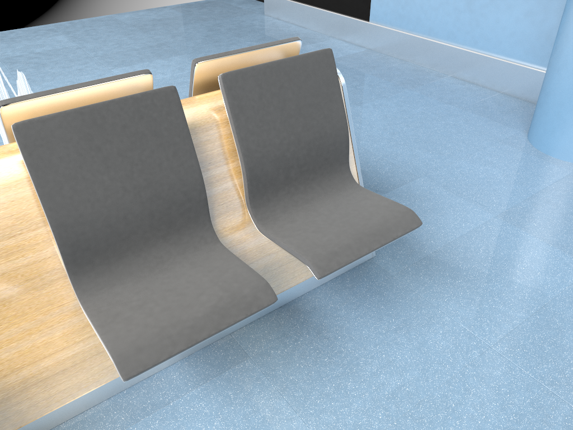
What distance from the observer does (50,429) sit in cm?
158

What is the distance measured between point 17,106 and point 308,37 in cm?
419

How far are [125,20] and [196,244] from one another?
5140mm

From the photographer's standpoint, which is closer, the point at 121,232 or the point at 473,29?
the point at 121,232

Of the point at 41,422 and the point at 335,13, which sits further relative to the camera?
the point at 335,13

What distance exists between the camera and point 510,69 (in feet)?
12.4

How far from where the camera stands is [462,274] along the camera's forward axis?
7.09 ft

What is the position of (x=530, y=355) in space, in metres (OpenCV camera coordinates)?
(0.88, 0.51, 1.79)

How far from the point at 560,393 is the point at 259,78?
1483 millimetres

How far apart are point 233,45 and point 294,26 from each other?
3.14ft

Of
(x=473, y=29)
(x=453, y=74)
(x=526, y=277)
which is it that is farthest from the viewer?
(x=453, y=74)

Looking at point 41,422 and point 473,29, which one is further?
point 473,29

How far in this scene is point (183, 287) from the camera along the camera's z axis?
1534 millimetres

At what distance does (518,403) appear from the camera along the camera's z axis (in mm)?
1635

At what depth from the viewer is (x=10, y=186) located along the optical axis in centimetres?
142

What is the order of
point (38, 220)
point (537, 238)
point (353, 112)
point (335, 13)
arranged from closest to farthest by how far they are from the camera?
point (38, 220), point (537, 238), point (353, 112), point (335, 13)

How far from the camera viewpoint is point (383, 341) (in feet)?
6.09

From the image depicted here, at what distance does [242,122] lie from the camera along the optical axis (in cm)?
172

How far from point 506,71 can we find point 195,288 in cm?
329

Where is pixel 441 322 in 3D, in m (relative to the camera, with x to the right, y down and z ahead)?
(0.60, 0.42, 1.93)

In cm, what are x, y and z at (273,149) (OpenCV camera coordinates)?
(-5, -24, 180)

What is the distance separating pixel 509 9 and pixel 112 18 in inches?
178

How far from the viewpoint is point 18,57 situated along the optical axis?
4.79 metres
